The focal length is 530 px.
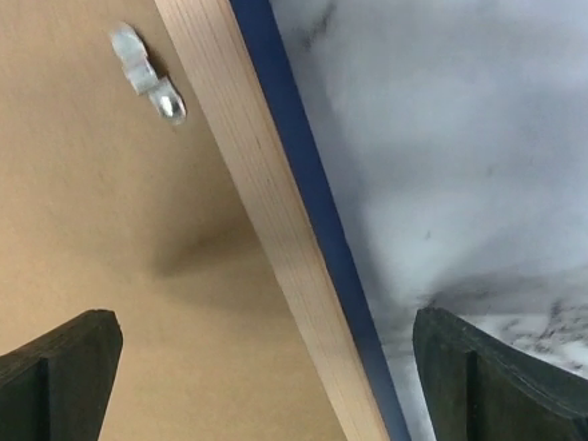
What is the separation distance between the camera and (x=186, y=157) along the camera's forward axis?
0.141m

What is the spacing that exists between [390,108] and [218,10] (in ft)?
0.148

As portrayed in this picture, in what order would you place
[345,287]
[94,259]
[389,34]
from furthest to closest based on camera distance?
[94,259], [345,287], [389,34]

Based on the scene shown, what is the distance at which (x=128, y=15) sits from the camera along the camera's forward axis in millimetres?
123

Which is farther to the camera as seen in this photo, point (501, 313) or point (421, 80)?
point (501, 313)

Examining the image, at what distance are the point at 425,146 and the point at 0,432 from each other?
0.341 ft

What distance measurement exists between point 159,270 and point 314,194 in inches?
2.71

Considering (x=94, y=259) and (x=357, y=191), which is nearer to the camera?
(x=357, y=191)

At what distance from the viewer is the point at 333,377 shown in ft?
0.471

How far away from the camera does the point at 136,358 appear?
0.198 meters

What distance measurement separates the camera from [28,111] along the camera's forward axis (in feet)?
0.477

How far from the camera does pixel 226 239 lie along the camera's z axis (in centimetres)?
15.3

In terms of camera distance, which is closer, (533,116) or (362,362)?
(533,116)

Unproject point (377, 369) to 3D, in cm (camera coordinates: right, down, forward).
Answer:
(2.5, 4.5, 15.7)

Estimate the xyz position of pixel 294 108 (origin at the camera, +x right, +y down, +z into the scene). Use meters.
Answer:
(0.000, -0.025, 0.121)

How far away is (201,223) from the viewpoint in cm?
15.2

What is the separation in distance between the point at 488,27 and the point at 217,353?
0.133 m

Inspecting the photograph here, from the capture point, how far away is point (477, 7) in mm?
105

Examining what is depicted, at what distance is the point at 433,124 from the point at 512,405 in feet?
0.208

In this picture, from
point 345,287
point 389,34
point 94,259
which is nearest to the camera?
point 389,34

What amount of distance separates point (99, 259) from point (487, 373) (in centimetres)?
12.7

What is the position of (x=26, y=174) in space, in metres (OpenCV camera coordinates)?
(-0.082, -0.014, 0.159)

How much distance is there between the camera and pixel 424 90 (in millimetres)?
117
